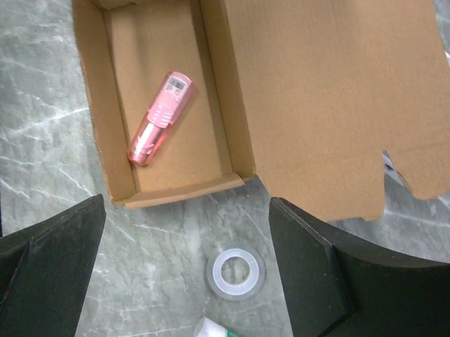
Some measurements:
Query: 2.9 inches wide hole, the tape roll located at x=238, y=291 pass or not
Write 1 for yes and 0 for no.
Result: 1
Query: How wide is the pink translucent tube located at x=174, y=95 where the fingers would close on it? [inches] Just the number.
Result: 0.9
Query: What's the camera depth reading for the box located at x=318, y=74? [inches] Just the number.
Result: 8.5
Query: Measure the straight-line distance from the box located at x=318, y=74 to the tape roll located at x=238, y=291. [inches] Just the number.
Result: 7.4
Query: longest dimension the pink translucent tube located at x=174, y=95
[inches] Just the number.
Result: 3.3
